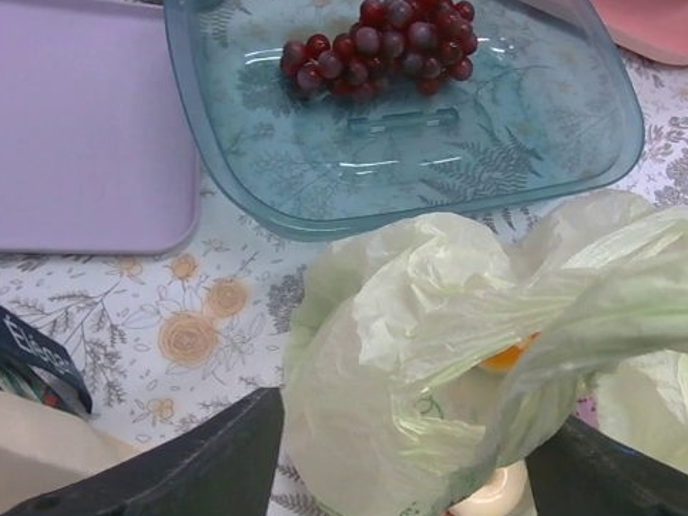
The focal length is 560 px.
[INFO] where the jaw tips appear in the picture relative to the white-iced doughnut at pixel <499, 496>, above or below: above
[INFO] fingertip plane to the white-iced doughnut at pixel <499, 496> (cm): 8.2
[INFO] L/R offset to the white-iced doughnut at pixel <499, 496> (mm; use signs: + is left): -67
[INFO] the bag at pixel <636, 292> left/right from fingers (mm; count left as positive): -34
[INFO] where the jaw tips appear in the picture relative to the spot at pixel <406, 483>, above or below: above
